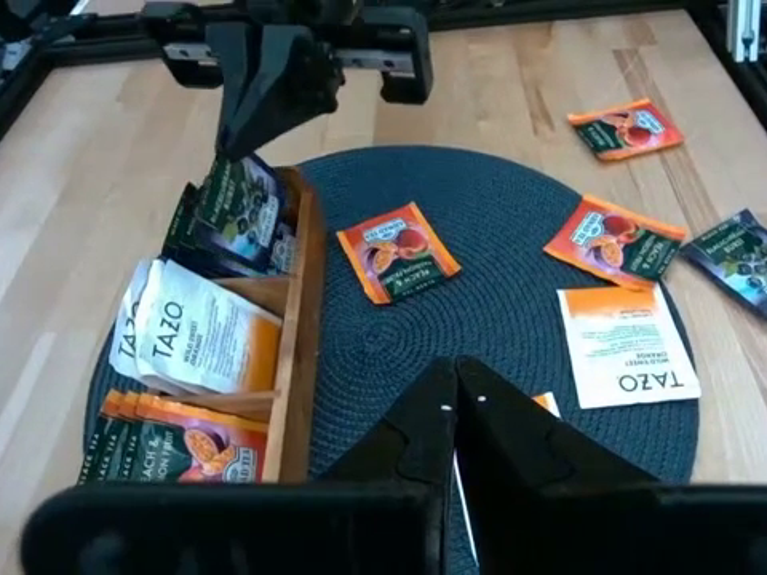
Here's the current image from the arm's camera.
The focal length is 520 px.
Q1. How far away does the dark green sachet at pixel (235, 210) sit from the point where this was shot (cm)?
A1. Approx. 33.3 cm.

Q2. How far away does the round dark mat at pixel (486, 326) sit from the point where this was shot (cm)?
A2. Approx. 33.5 cm.

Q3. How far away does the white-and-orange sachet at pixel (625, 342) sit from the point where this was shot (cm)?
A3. Approx. 31.4 cm.

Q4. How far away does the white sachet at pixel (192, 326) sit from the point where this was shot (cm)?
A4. Approx. 28.3 cm.

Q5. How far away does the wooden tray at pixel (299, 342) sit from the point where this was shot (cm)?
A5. Approx. 29.9 cm.

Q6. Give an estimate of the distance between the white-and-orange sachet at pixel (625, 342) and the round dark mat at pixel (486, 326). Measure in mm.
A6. Approx. 85 mm.

